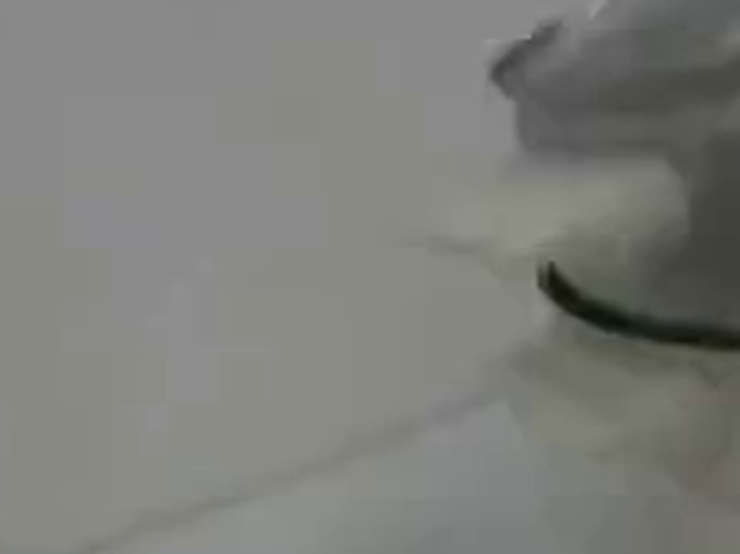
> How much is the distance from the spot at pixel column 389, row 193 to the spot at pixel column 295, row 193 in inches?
2.2 inches
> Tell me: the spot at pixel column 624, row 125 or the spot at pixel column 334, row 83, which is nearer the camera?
the spot at pixel column 624, row 125
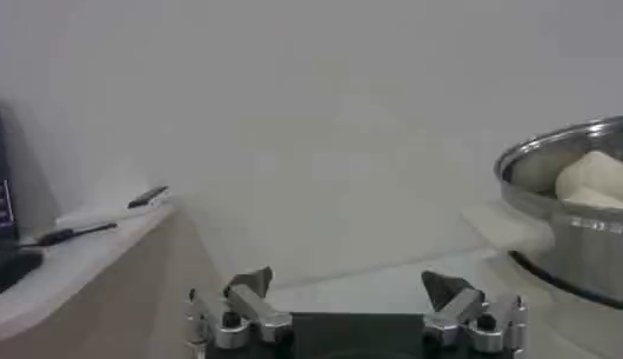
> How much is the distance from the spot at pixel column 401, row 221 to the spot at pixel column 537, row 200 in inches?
15.4 inches
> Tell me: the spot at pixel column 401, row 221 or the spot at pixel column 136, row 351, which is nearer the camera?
the spot at pixel column 401, row 221
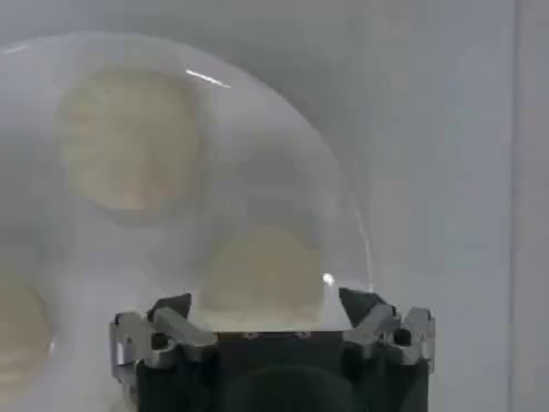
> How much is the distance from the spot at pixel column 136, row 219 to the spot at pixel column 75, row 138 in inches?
2.3 inches
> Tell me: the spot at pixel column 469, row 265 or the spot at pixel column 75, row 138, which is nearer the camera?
the spot at pixel column 75, row 138
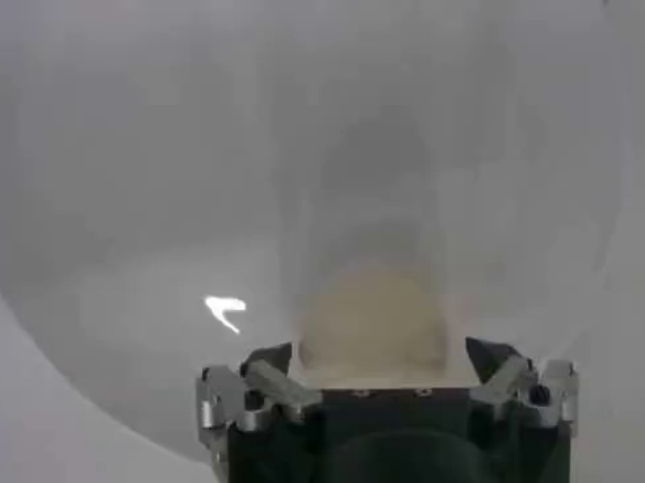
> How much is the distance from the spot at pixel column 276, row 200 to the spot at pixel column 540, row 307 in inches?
6.4 inches
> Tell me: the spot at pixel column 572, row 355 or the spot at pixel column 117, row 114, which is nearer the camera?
the spot at pixel column 117, row 114
